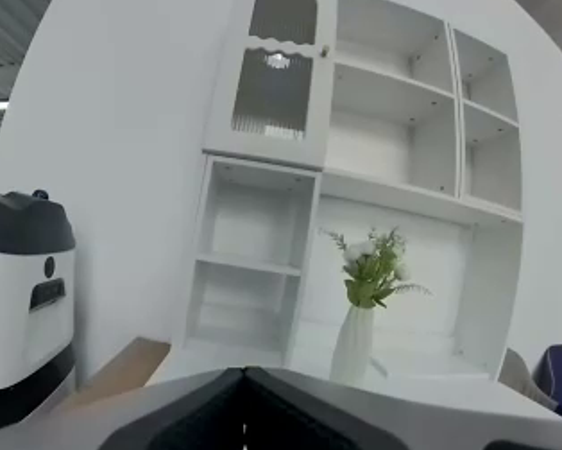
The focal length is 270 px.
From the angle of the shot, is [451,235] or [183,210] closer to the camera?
[183,210]

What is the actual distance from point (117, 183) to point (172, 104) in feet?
1.12

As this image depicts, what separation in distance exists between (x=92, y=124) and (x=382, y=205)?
1079mm

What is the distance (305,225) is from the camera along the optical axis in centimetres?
68.8

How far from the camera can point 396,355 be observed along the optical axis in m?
0.82

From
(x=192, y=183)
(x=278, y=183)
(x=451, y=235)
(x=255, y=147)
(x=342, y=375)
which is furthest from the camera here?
(x=451, y=235)

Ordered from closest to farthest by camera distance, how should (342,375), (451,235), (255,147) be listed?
1. (342,375)
2. (255,147)
3. (451,235)

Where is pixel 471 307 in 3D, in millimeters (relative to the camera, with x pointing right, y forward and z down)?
(709, 888, 290)

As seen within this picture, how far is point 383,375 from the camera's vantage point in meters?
0.67

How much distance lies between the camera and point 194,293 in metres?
0.65

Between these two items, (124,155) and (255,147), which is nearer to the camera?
(255,147)

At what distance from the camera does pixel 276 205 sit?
2.900 ft

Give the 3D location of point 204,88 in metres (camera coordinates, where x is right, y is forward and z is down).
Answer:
(-0.257, 0.880, -0.485)

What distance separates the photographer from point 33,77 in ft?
2.69

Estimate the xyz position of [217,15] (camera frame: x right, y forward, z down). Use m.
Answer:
(-0.224, 0.905, -0.831)

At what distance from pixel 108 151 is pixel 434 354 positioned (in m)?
1.38

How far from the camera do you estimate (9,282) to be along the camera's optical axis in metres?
0.37

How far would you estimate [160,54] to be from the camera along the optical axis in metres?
0.87

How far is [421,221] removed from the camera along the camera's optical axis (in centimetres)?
95.3

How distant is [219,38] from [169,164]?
52.4 cm

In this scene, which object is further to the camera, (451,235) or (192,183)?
(451,235)

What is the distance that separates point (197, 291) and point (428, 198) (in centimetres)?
68.1

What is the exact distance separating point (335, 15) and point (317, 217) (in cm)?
62.4
